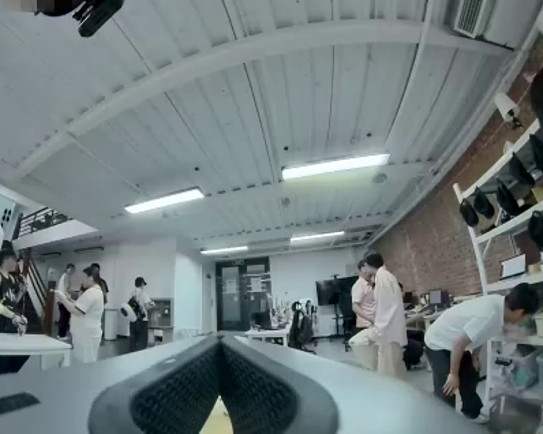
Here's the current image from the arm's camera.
What's the camera's distance to pixel (306, 186)? Approximately 335 cm
Please verify whether the lens is less than 300 cm from pixel (397, 209). Write 1 for yes and 0 for no. 0
What's the range from the camera to pixel (92, 183)? Approximately 245 cm
Find the depth of pixel (371, 219). Approximately 514 cm
Which of pixel (284, 70) and pixel (339, 223) is at the front, depth-wise? Pixel (284, 70)
If I'm looking through this camera, how far away is pixel (340, 85)? Approximately 187 cm
Could you work out the distance between pixel (339, 223) and pixel (371, 219)? Approximately 84 cm
how far is it pixel (284, 70) to pixel (92, 183) Approximately 311 cm
